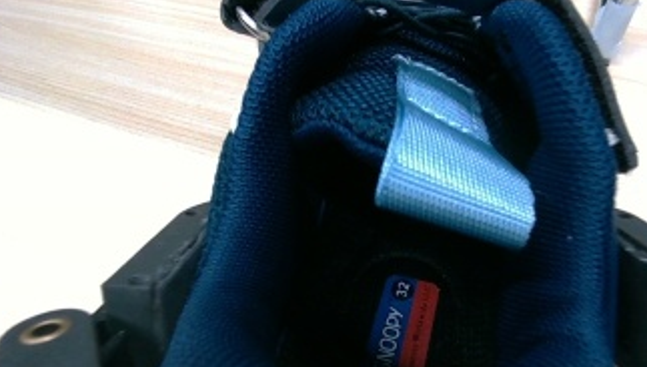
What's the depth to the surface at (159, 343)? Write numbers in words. Seven centimetres
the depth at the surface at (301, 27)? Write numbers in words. Seven centimetres
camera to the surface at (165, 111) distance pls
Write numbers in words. Twenty-one centimetres
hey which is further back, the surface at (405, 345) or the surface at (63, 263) The surface at (63, 263)
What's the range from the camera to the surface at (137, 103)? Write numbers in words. Twenty-two centimetres
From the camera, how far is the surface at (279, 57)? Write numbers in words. Seven centimetres
